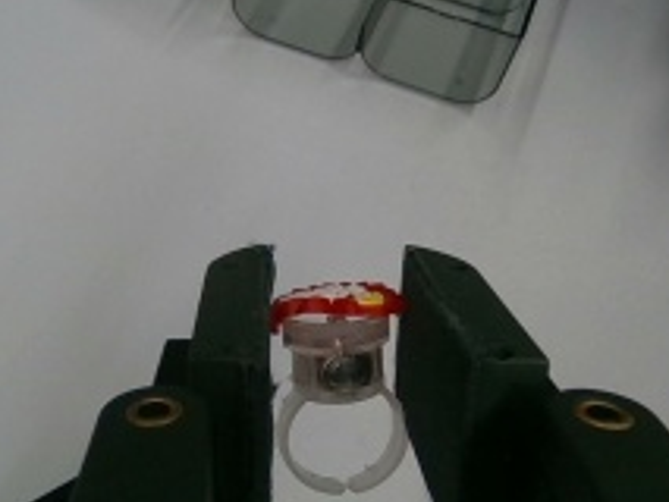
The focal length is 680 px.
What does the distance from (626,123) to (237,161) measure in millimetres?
172

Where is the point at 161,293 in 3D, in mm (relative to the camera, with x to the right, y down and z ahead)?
(-64, 16, 248)

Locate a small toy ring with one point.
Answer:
(334, 356)

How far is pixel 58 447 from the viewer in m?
0.218

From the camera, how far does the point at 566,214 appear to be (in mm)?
285

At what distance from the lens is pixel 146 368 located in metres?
0.234

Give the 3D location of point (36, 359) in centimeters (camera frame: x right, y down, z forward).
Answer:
(-10.5, 3.8, 23.0)

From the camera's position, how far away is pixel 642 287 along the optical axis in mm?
273

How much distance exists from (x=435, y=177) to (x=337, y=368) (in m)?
0.204

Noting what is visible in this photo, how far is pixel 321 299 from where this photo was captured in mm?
93

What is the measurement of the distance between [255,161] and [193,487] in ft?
0.753

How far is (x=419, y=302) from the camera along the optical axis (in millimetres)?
96

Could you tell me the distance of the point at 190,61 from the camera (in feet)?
0.985

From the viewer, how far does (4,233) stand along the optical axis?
25.1cm

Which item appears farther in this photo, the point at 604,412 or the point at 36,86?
the point at 36,86

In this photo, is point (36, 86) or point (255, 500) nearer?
point (255, 500)

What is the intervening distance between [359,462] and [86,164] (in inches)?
6.20
